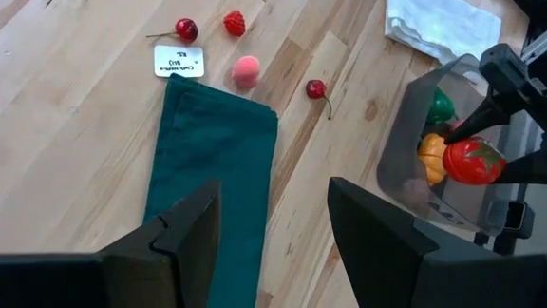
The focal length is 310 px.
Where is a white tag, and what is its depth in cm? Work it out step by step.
Pixel: (179, 60)
Edges: (154, 60), (203, 62)
Size in pixels = sqrt((203 - 154)^2 + (62 - 60)^2) = 49 px
True size ≈ 5.0 cm
Distance from the camera = focal length * true size / size in pixels = 310 * 5.0 / 49 = 31.6 cm
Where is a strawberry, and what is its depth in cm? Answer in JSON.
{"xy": [235, 19], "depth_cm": 33.7}
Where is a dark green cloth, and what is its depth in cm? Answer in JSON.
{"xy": [217, 132], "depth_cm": 32.0}
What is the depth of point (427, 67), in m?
0.475
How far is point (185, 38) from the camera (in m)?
0.320
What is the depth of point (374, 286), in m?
0.075
